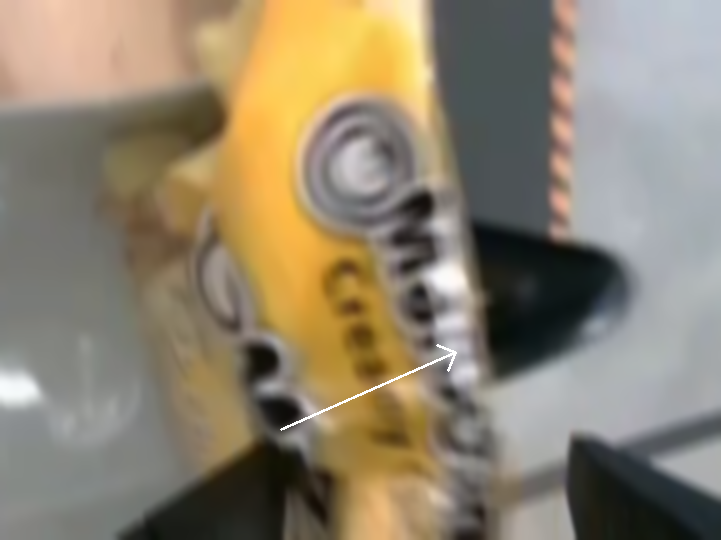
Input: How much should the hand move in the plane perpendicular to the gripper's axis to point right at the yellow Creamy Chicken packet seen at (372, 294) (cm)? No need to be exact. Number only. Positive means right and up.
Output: (-1, 3)
